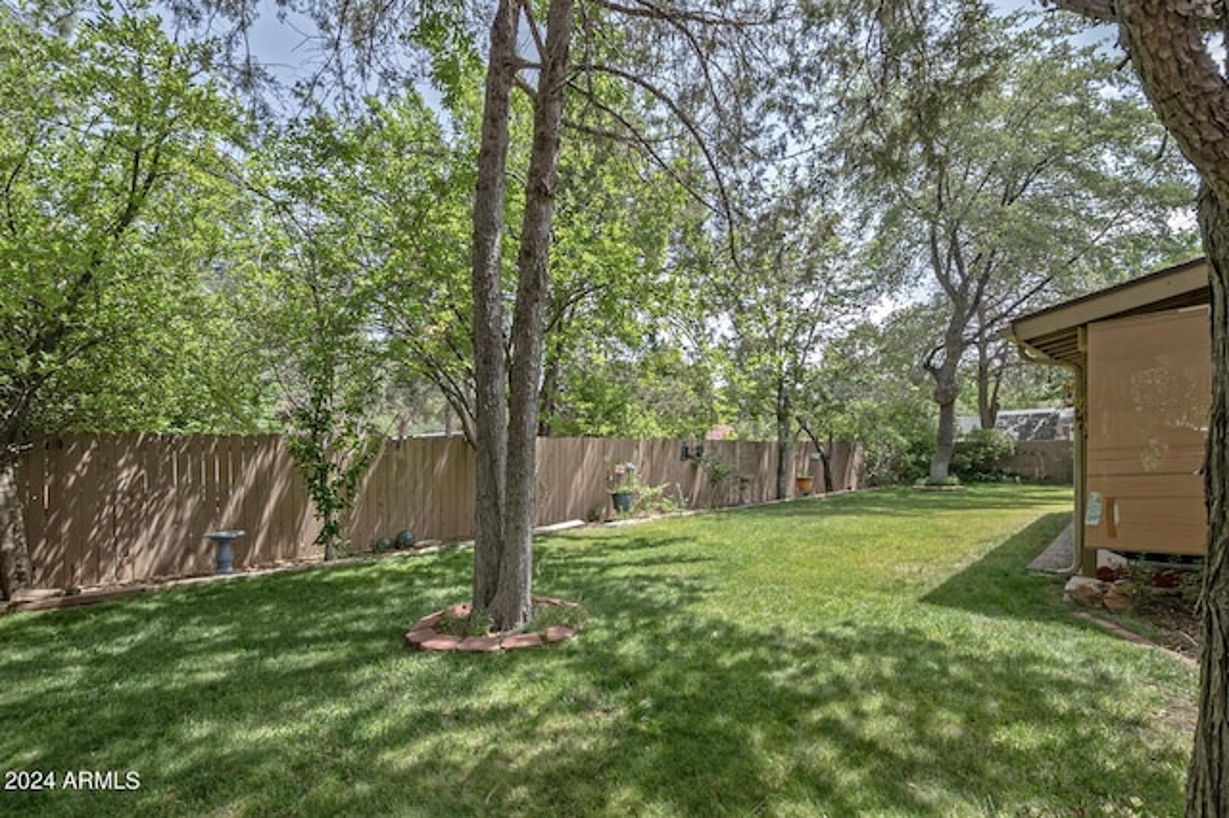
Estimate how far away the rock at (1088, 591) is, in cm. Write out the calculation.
Endpoints: (1064, 585), (1106, 593)
Real span ≈ 30.9 cm
Span in the image = sqrt((1106 - 1064)^2 + (593 - 585)^2) = 43 px
Focal length ≈ 630 px
Distance = focal length * real span / span in the image = 630 * 30.9 / 43 = 452.7 cm
